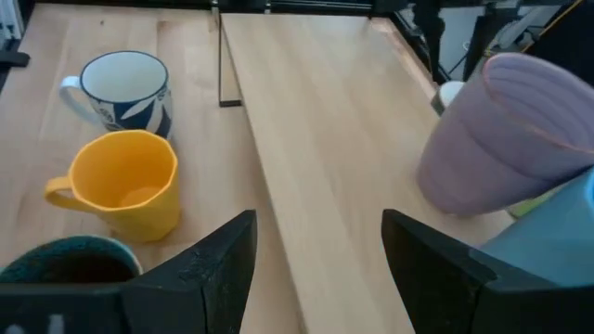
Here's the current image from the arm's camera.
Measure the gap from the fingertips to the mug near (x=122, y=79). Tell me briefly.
Looks like 0.338 meters.
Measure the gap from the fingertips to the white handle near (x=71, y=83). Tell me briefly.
Estimated at 0.345 meters.
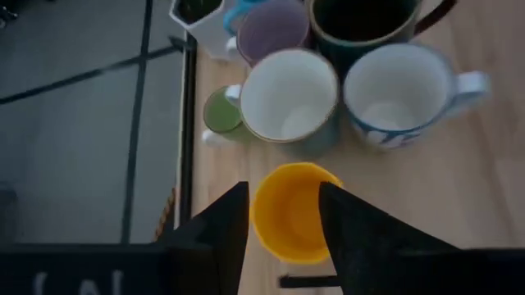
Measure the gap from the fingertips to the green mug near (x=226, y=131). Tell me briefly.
Looks like 0.347 meters.
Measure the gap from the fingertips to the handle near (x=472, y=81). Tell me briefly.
Estimated at 0.201 meters.
